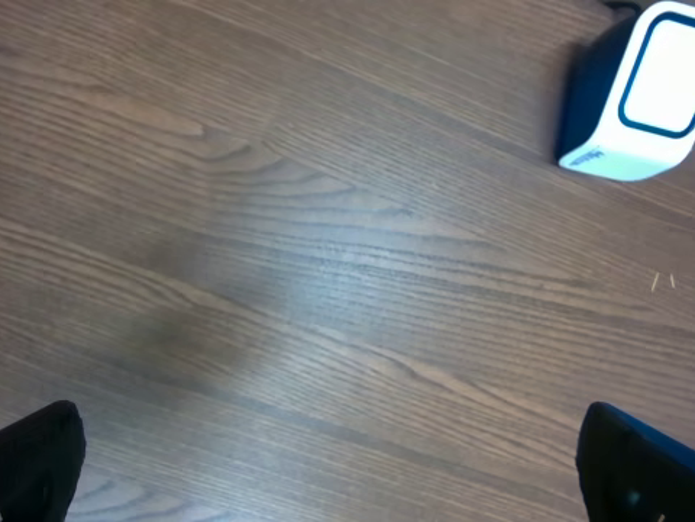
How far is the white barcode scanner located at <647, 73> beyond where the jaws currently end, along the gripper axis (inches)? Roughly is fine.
12 inches
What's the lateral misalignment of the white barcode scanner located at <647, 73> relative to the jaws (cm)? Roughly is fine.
25 centimeters right
